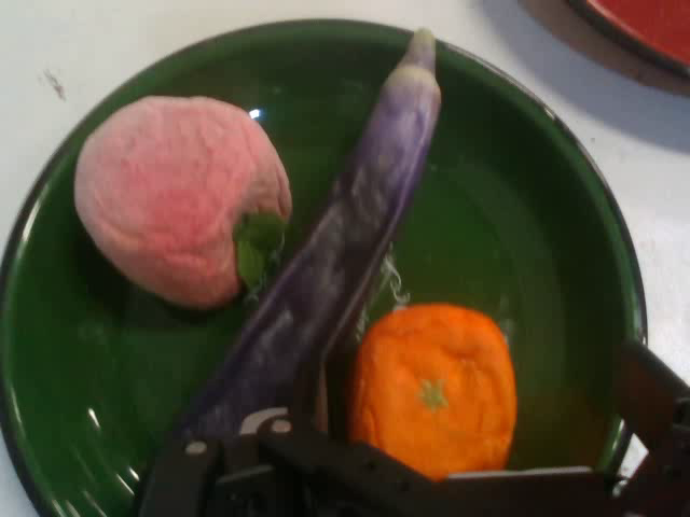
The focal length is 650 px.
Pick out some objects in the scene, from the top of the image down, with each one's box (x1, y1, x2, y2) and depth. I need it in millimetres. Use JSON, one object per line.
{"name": "green plate", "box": [0, 20, 646, 517], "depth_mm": 255}
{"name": "purple eggplant", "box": [175, 29, 441, 439], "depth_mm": 211}
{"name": "pink peach", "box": [74, 97, 292, 308], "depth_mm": 202}

